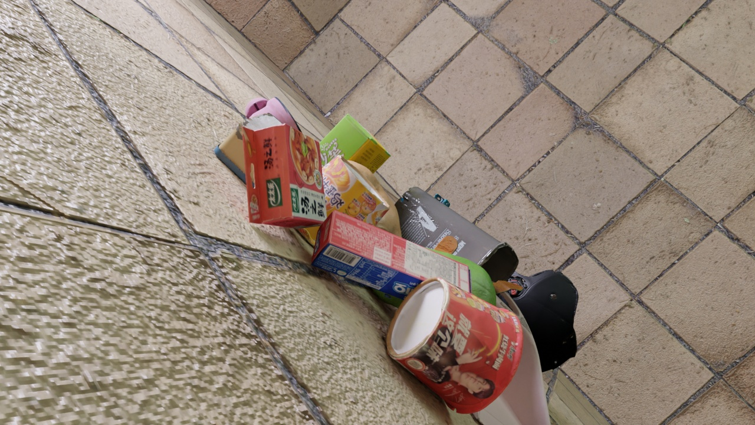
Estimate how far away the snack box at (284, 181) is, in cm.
65.6
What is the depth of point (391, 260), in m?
0.661
